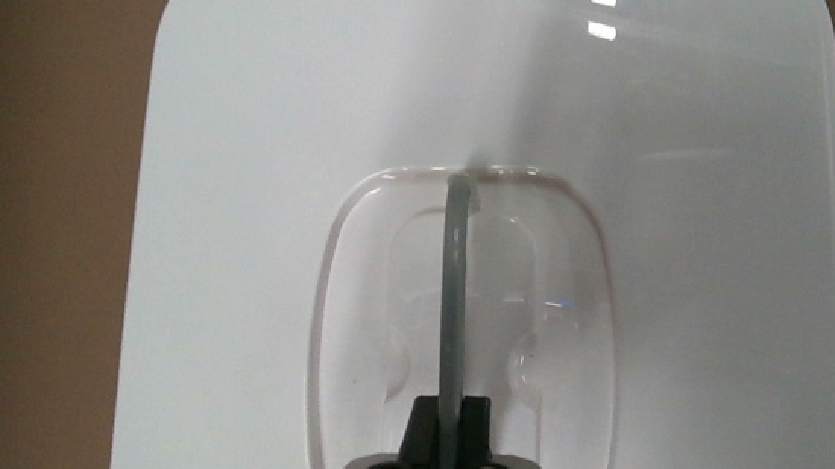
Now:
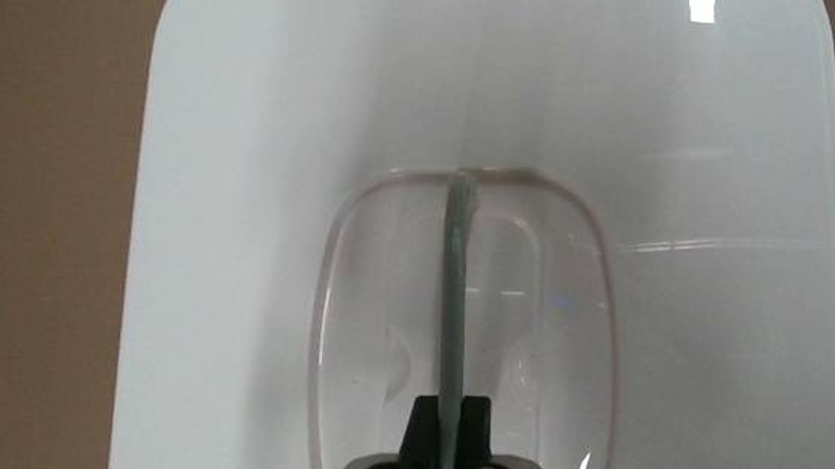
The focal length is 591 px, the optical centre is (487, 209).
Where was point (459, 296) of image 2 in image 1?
moved
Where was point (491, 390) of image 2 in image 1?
moved
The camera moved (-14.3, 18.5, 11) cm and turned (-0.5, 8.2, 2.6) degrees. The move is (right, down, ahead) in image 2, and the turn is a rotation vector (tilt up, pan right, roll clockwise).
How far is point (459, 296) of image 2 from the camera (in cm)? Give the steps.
Same point in image 1: it moved, so can't triangulate
Depth ≈ 15.8 cm
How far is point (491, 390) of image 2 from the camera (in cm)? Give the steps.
Same point in image 1: it moved, so can't triangulate
Depth ≈ 17.8 cm
